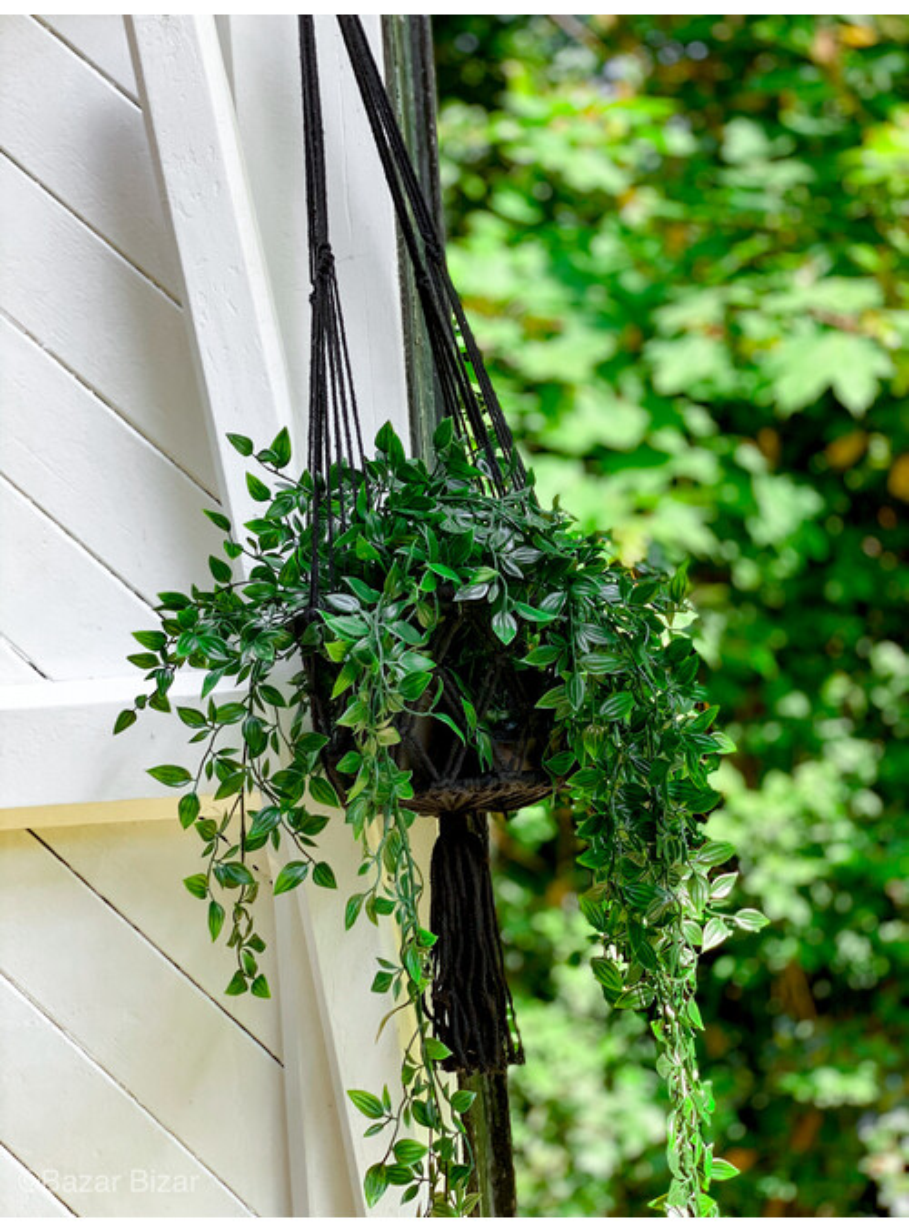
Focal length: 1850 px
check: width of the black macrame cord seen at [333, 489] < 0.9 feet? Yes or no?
Yes.

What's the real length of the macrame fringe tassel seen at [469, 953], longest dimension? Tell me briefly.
Maybe 0.6 feet.

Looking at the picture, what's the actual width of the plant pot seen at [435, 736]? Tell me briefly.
About 0.6 feet across.

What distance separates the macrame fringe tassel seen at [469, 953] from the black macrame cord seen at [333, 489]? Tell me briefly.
Best guess: 1.2 feet.

